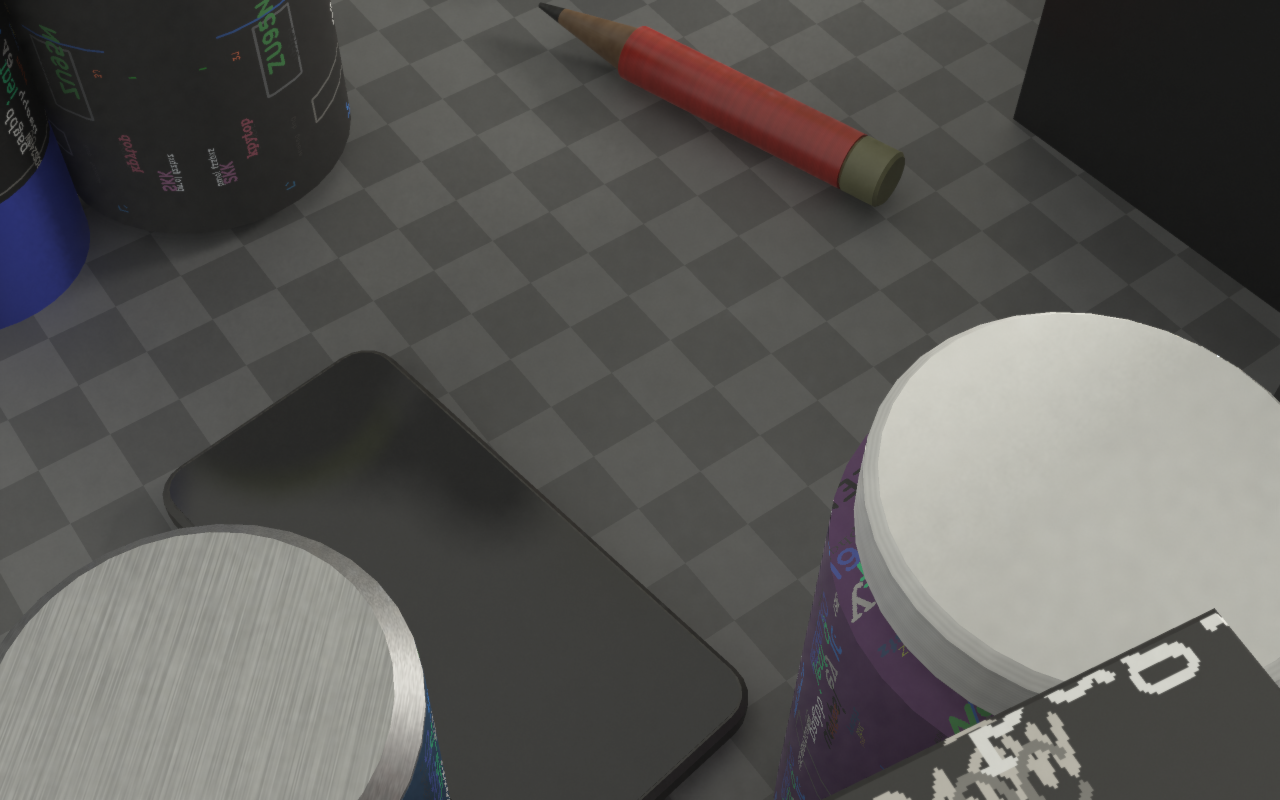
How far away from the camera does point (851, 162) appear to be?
442 millimetres

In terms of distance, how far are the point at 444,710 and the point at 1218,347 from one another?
0.229 metres

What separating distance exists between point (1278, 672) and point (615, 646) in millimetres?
169

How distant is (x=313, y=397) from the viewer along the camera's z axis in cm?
39.7

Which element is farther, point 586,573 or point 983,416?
point 586,573

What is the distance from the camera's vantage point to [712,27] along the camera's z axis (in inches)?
19.61

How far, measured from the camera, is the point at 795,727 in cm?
29.5

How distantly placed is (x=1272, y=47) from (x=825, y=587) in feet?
0.714

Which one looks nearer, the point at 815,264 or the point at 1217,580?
the point at 1217,580

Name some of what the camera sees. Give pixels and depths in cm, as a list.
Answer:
- jar (1030, 533): 22.9 cm

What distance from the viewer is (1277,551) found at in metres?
0.228

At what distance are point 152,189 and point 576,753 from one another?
194 mm

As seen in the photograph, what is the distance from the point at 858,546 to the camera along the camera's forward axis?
0.790ft

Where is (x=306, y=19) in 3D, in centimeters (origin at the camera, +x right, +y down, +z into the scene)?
(-8.7, -9.9, 40.8)

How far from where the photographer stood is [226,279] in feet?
1.416

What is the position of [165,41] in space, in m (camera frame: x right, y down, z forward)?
(-0.115, -0.087, 0.381)

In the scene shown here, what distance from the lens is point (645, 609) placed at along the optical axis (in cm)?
36.2

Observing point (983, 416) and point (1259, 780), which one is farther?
point (983, 416)
